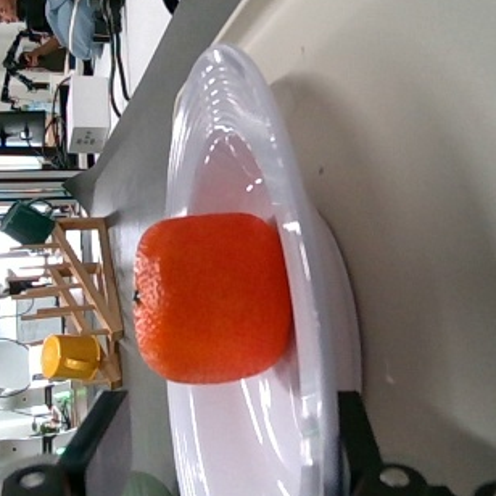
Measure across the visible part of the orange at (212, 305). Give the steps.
True size ≈ 6.4 cm
Edge pixels: (202, 214), (221, 383)
Size in the image = √((221 − 202)² + (383 − 214)²) = 170 px
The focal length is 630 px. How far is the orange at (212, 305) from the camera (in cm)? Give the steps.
Distance = focal length × true size / size in the image = 630 × 6.4 / 170 = 23.7 cm
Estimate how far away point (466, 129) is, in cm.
14.4
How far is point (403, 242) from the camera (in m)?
0.17
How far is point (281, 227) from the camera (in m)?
0.16
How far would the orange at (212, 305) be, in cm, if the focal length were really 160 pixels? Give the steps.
Distance = focal length × true size / size in the image = 160 × 6.4 / 170 = 6.0 cm
